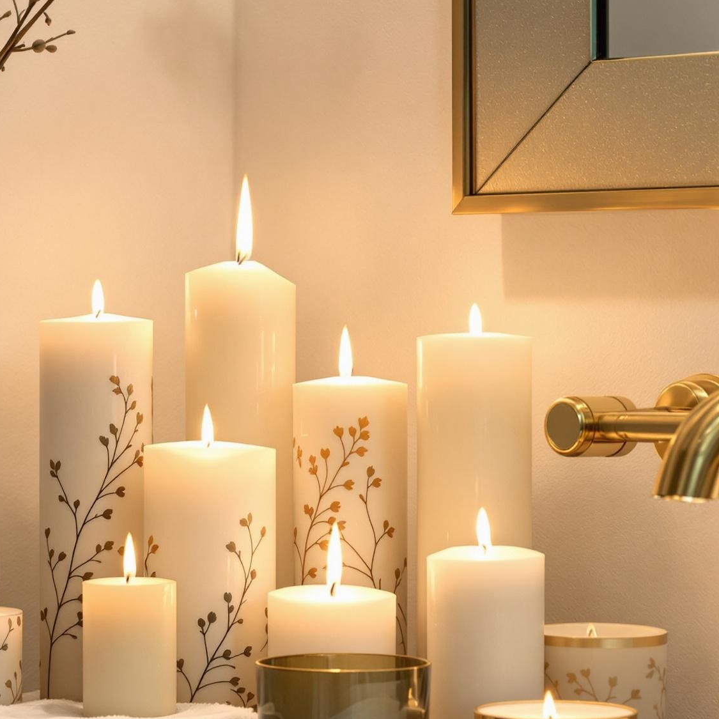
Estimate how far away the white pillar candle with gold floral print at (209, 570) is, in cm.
240.6
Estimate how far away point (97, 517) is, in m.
2.468
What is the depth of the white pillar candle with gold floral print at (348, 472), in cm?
243.8
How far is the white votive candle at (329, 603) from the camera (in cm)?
232.6
